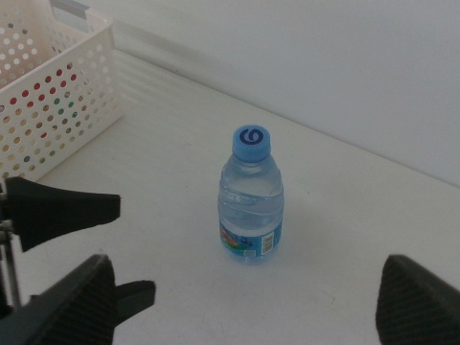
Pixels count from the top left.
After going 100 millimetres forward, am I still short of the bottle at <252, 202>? Yes.
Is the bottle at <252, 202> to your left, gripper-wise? No.
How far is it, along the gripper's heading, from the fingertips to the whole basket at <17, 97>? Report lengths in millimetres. 359
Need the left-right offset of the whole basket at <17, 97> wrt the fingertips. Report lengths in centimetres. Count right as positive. -22.6
